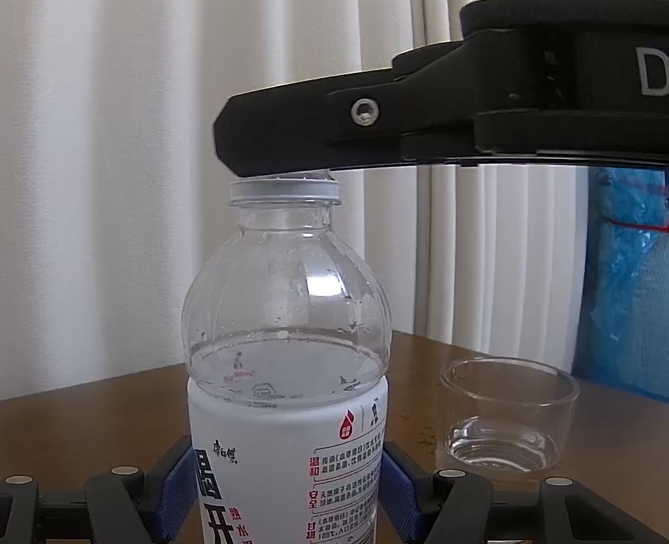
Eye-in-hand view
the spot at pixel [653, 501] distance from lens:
245 millimetres
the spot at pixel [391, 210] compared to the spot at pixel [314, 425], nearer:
the spot at pixel [314, 425]
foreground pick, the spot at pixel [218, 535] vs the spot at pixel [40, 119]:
the spot at pixel [218, 535]
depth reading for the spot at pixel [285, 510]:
103 millimetres
